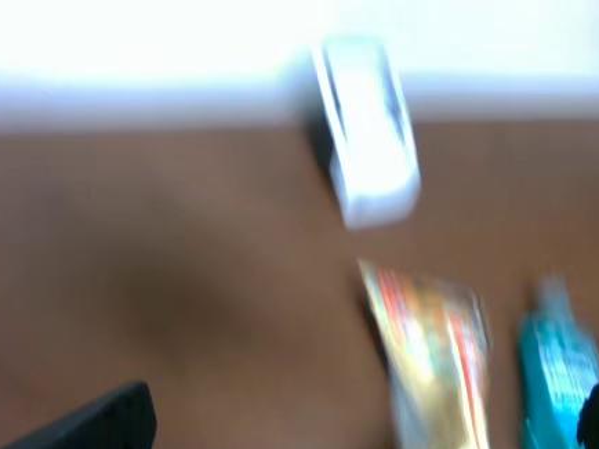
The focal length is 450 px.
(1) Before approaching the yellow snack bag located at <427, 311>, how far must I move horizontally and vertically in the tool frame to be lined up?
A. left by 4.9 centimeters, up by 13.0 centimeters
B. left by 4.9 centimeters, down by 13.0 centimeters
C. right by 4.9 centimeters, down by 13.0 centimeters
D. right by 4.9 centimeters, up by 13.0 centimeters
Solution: C
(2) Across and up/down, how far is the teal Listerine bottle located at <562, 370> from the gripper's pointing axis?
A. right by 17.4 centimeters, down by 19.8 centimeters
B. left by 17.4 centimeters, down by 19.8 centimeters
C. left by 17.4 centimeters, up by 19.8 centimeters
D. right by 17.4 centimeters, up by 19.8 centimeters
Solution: A
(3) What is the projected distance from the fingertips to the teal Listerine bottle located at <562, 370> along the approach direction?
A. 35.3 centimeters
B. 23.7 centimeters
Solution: B
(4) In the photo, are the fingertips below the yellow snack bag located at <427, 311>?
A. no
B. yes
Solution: B
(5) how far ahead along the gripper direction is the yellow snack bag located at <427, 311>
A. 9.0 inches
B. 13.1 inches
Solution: A
